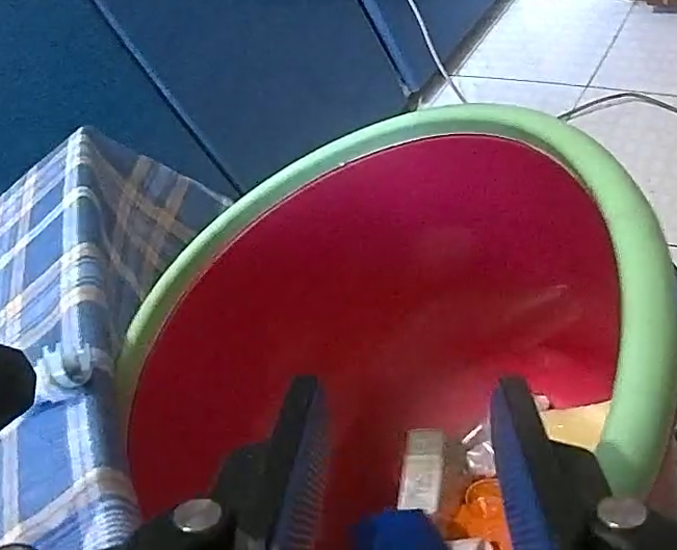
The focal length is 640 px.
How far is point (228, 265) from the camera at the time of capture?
0.33 metres

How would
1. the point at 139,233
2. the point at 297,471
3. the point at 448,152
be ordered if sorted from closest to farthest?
the point at 297,471, the point at 448,152, the point at 139,233

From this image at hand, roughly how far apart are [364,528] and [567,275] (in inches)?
7.62

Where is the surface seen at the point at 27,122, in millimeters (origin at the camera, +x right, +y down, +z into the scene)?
(-402, -186, 732)

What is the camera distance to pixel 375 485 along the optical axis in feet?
1.34

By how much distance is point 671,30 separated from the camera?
100.1 centimetres

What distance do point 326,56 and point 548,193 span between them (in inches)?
33.46

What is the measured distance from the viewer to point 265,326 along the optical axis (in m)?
0.35

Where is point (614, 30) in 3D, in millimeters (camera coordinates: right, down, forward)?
(523, -467, 1079)

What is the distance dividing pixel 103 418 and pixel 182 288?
0.10 meters

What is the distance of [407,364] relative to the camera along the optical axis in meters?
0.41

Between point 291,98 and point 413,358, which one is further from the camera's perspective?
point 291,98

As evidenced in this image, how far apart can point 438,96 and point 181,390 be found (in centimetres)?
102.0

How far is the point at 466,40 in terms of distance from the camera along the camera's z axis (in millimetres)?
1241

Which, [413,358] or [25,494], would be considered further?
[413,358]

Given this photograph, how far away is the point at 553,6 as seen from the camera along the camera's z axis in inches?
47.89

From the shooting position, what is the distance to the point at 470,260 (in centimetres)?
34.1

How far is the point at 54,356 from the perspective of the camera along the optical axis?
251 mm

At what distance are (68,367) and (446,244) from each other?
199 mm

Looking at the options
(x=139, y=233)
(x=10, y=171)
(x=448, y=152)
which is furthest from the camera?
(x=10, y=171)

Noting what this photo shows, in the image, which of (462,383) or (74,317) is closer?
(74,317)

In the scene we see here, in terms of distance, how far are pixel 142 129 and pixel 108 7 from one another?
0.582 ft

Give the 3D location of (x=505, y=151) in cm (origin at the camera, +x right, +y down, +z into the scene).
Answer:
(6.9, -5.1, 25.6)
